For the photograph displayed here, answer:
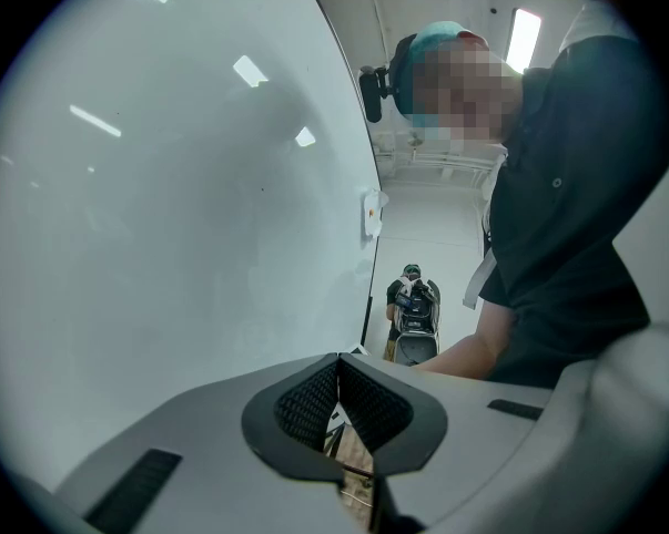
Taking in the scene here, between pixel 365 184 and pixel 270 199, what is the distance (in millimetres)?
463

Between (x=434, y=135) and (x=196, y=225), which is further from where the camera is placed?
(x=434, y=135)

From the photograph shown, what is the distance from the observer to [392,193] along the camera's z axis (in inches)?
94.68

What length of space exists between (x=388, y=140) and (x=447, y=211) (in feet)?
4.219

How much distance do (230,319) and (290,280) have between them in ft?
0.342

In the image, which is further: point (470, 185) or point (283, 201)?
point (470, 185)

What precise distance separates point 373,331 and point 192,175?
218.2 centimetres

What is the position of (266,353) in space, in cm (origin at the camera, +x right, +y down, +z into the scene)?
(-9.3, 12.0, 20.6)

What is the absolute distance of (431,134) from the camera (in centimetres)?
147.3

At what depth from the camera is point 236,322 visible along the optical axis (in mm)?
160

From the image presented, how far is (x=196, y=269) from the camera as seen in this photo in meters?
0.118

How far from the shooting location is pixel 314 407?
7.5 centimetres

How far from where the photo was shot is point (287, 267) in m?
0.234

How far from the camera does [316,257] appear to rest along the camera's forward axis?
308 millimetres

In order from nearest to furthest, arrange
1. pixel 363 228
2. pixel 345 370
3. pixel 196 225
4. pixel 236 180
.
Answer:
pixel 345 370
pixel 196 225
pixel 236 180
pixel 363 228

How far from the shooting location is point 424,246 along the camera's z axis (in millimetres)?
2067

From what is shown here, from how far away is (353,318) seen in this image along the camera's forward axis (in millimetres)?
620

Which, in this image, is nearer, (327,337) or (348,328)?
(327,337)

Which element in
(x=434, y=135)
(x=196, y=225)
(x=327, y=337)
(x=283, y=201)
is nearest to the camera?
(x=196, y=225)

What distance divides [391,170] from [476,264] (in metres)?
1.769

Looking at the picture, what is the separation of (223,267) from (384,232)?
7.672 feet

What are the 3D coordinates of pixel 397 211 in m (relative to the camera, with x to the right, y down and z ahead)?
(0.925, -0.826, 2.305)

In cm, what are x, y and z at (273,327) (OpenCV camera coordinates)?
(-8.4, 8.3, 21.6)
